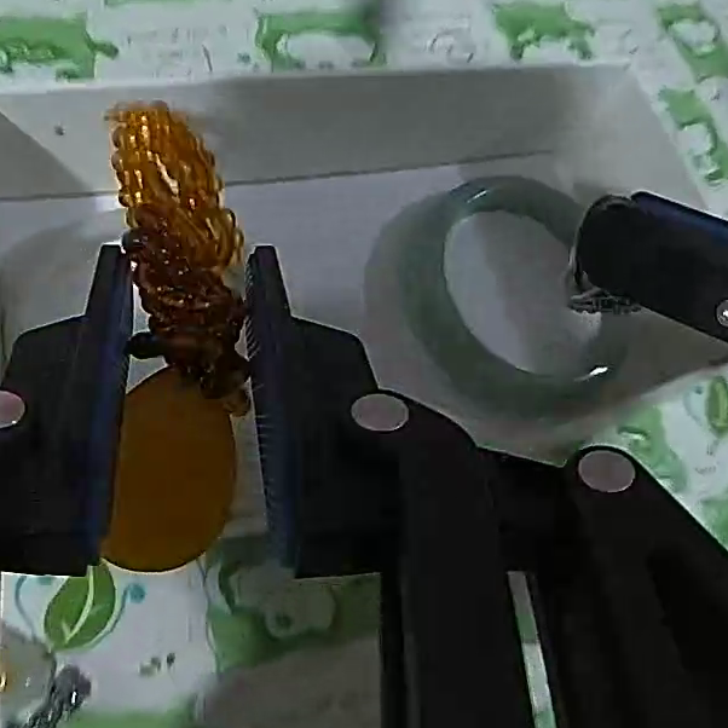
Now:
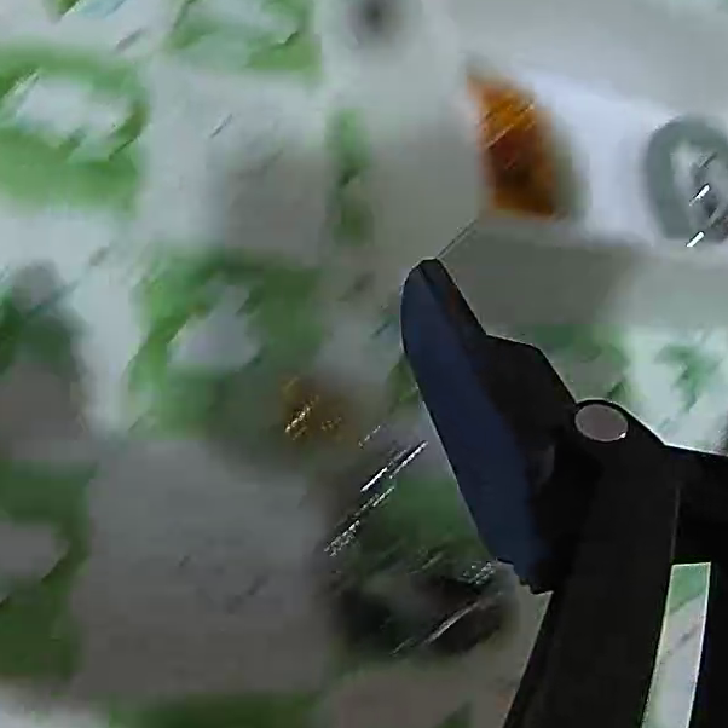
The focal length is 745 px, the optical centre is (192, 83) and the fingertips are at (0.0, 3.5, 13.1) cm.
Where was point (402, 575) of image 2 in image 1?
out of view
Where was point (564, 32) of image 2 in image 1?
[264, 134]
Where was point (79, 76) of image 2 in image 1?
out of view
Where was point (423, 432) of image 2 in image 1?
[92, 666]
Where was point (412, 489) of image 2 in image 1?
[87, 726]
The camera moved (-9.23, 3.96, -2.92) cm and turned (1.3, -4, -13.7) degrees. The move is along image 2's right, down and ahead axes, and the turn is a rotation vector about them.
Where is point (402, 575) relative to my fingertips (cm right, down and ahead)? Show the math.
Same point in image 1: out of view, so can't triangulate
Estimated depth ≈ 12.3 cm
Right of the camera ≈ 4.3 cm
Down from the camera ≈ 10.0 cm
Offset = (right, down, depth) - fingertips = (4.3, 10.0, 12.3) - (0.0, 3.5, 13.1) = (4.3, 6.5, -0.8) cm
Between the fingers? no
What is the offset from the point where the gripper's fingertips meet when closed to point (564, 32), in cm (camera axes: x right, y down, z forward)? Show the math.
Same point in image 1: (264, 134)
Lens distortion: too large to triangulate
Estimated depth ≈ 21.4 cm
Right of the camera ≈ 11.7 cm
Down from the camera ≈ -1.6 cm
Offset = (right, down, depth) - fingertips = (11.7, -1.6, 21.4) - (0.0, 3.5, 13.1) = (11.7, -5.1, 8.3) cm
Between the fingers? no
